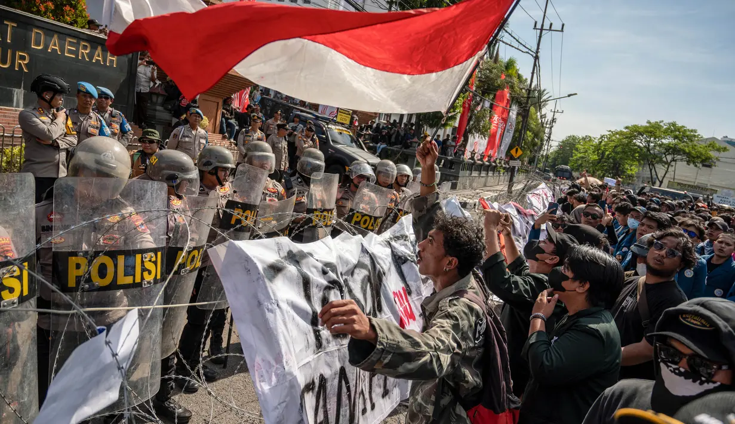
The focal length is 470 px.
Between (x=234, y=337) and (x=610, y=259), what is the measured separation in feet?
12.9

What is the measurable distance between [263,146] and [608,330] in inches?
182

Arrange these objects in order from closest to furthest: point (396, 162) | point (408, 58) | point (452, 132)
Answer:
point (408, 58) < point (396, 162) < point (452, 132)

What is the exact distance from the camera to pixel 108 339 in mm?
1643

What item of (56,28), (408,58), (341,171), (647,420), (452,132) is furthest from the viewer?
(452,132)

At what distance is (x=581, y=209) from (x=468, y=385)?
7378 millimetres

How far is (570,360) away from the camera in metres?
2.34

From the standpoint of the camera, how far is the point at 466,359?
2262 millimetres

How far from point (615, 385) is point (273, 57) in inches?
122

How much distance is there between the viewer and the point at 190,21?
314 cm

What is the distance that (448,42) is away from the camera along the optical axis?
3.70 m

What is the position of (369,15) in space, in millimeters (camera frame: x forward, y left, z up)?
(3355, -13, 1401)

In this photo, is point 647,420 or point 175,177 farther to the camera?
point 175,177

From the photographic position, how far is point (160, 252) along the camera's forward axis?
2652 millimetres

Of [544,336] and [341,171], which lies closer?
[544,336]

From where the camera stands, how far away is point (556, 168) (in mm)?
69062

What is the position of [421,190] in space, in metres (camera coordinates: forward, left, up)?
(4.01, -0.46, 0.19)

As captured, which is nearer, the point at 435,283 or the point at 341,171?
the point at 435,283

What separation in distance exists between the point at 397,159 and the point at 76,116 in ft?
53.1

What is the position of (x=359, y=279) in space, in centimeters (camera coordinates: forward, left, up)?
(281, 5, -40)

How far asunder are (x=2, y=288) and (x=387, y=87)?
112 inches

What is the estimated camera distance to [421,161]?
3.71 metres

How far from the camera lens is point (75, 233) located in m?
2.45
